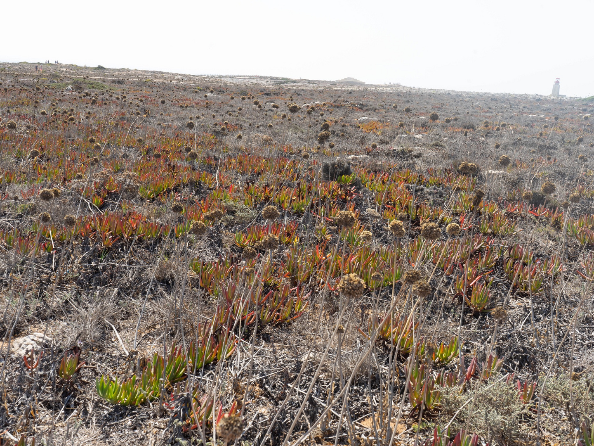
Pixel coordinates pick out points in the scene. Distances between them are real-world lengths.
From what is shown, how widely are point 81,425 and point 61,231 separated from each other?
273 centimetres

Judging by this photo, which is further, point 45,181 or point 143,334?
point 45,181

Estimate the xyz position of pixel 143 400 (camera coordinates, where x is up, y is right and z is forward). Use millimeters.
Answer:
(-1220, -1057, 2321)

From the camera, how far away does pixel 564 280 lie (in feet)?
14.3

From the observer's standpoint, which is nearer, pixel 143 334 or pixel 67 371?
pixel 67 371

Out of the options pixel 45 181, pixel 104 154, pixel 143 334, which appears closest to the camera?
pixel 143 334

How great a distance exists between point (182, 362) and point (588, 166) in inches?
588

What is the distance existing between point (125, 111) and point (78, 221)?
1317cm

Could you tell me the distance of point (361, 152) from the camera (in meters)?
12.0

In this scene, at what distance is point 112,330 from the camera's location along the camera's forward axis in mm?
3020

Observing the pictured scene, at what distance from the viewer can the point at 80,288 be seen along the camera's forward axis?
347 cm

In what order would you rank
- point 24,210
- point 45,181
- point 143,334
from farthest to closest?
1. point 45,181
2. point 24,210
3. point 143,334

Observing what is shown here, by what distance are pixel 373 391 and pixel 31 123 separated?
1181cm

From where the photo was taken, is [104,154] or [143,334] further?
[104,154]

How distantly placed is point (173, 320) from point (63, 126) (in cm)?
952

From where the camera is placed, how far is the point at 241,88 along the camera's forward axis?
3881 centimetres

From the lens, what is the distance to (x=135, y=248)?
4.25 metres

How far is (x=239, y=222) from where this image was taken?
17.5 feet

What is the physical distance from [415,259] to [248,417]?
9.44ft

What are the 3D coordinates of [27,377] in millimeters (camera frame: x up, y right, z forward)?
(-1075, -1878, 2317)

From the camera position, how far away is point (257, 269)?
12.4ft

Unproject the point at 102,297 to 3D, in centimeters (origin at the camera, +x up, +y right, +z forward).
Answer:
(-74, -195, 336)

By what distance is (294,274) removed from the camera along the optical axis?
4.03m
